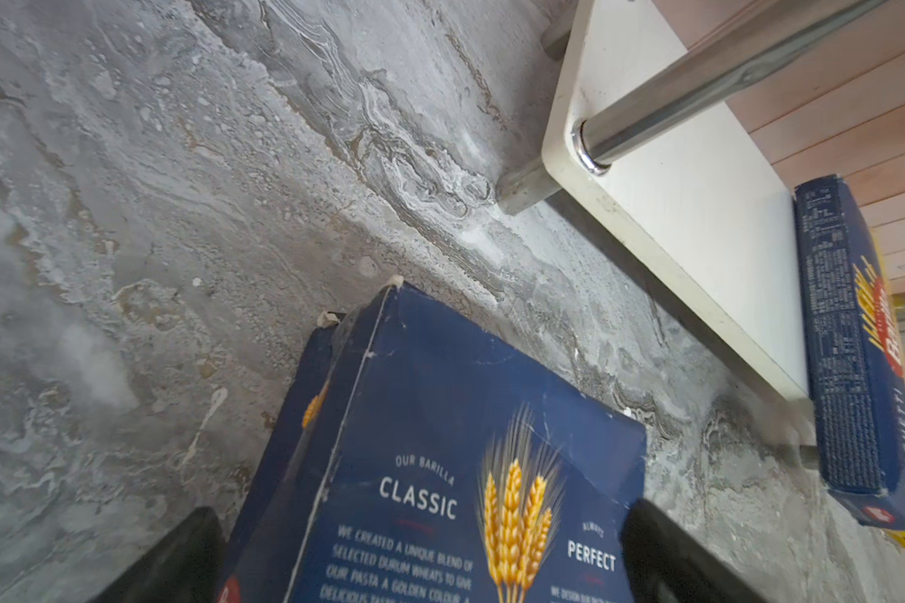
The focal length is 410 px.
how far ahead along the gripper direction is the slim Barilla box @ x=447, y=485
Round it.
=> approximately 0.02 metres
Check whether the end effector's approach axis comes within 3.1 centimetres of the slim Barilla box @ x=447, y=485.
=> yes
